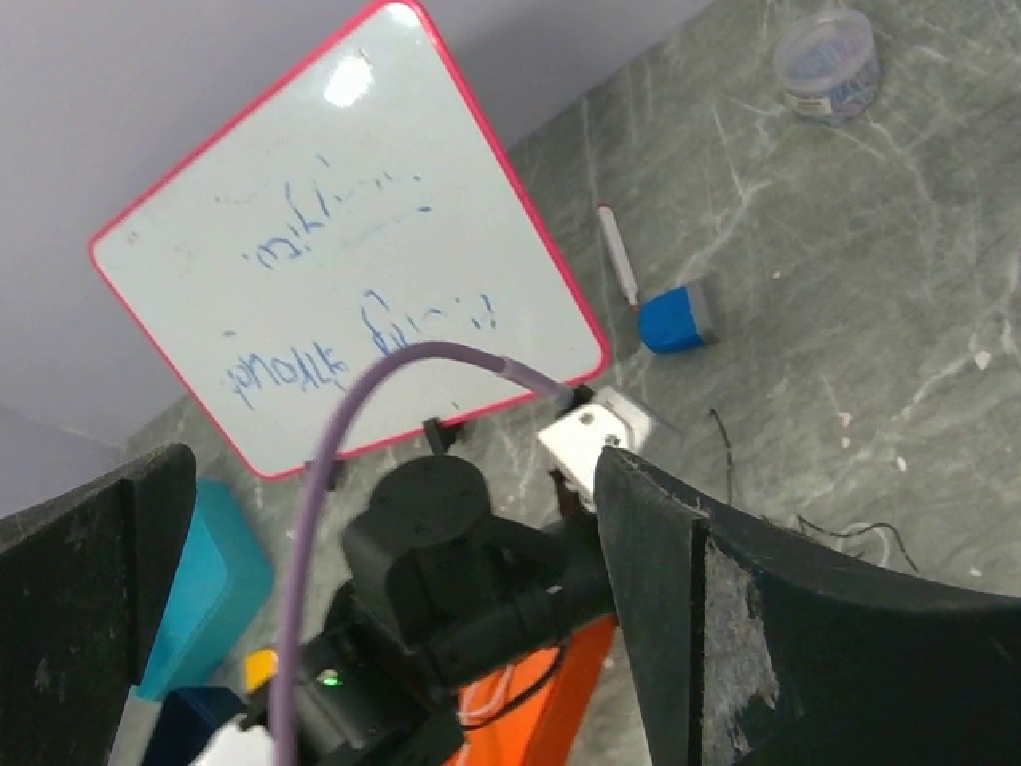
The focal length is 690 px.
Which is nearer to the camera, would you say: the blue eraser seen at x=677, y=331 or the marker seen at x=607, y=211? blue eraser
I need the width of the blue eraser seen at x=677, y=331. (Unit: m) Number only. 0.050
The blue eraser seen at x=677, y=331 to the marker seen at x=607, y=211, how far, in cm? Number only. 14.2
